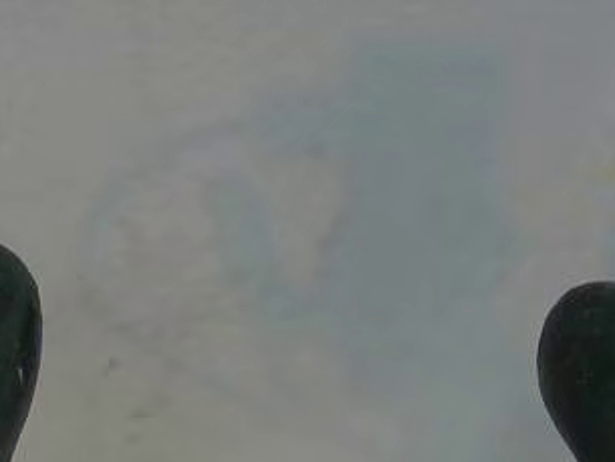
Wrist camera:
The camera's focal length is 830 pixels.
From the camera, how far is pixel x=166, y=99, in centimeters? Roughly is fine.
About 27 centimeters

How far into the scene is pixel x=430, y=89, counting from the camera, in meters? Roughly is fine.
About 0.29 meters

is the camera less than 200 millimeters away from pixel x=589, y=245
No

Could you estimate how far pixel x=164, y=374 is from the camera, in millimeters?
About 361 millimeters

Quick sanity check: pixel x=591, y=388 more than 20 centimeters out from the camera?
No

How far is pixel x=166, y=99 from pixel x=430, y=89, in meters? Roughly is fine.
About 0.09 meters

